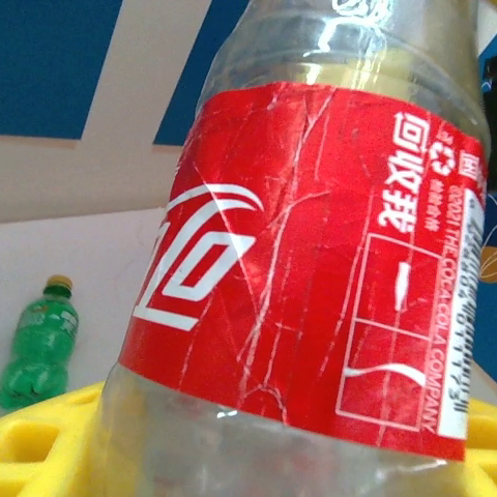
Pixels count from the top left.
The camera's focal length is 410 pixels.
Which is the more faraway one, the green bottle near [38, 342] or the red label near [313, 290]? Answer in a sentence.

Checking the green bottle near [38, 342] against the red label near [313, 290], the farther from the camera turns out to be the green bottle.

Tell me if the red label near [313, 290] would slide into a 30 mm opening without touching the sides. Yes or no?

no

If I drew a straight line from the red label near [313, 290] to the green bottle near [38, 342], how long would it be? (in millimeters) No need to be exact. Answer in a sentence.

Measured point to point, the red label near [313, 290] and the green bottle near [38, 342] are 422 mm apart.

